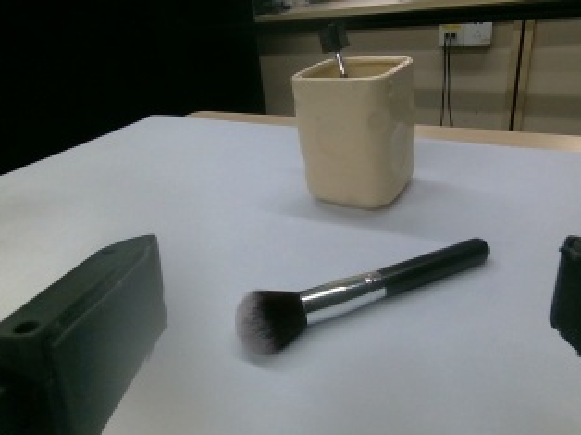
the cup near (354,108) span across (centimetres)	9.6
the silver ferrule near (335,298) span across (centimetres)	1.9
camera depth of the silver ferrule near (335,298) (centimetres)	23.0
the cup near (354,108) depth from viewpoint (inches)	11.4
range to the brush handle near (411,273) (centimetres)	24.5
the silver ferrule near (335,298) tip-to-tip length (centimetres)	5.0
